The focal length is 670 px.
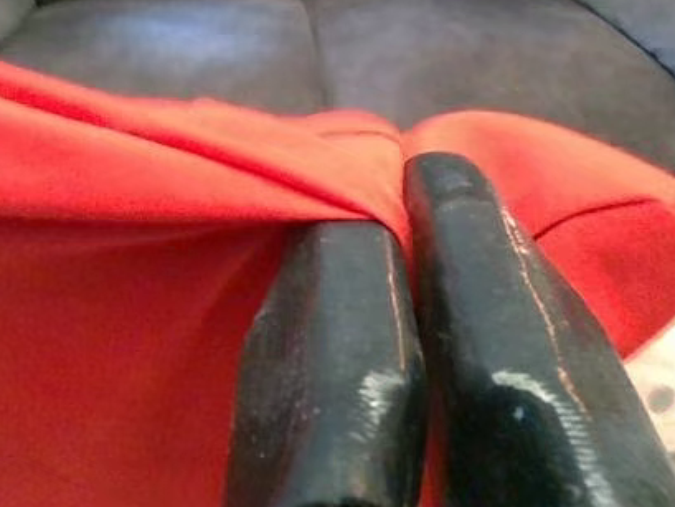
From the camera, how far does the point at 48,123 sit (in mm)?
73

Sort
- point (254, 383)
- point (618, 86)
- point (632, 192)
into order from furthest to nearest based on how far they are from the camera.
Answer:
point (618, 86) → point (632, 192) → point (254, 383)

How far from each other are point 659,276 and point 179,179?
68 mm

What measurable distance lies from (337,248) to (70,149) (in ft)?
0.104

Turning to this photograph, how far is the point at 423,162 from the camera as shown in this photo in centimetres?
8.8

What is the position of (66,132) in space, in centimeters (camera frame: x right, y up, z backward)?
(-3.0, 1.3, -7.3)

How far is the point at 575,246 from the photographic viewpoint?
0.095 meters

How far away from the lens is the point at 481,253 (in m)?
0.067

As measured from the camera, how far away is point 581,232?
0.094m

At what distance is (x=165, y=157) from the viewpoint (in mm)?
73

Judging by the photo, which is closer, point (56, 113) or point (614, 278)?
point (56, 113)

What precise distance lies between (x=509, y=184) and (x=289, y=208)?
0.044 metres

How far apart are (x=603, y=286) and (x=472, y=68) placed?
0.843 meters

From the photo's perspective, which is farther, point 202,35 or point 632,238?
point 202,35

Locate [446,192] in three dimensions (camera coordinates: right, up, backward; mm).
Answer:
(12, 7, -78)

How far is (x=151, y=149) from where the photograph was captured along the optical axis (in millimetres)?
74

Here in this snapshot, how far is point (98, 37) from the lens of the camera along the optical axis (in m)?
0.919

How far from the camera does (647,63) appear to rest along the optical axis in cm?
92.6

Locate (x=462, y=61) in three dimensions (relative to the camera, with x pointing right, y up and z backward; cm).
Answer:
(16.8, 25.8, -89.4)

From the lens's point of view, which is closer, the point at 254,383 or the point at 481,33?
the point at 254,383

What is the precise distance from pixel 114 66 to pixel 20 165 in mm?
868

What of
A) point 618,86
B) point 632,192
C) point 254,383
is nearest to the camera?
point 254,383
